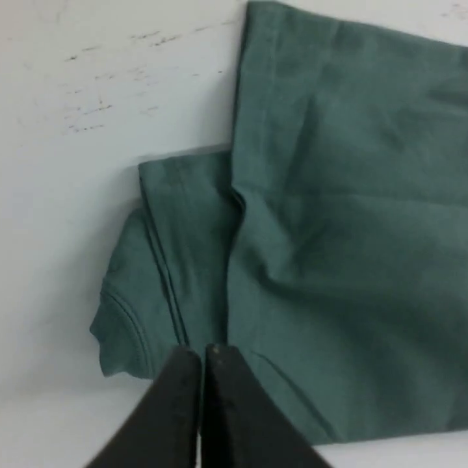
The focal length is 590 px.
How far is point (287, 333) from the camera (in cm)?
34.3
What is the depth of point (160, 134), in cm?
36.3
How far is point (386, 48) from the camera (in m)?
0.37
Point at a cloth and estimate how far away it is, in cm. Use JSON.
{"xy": [372, 247], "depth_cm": 33.2}
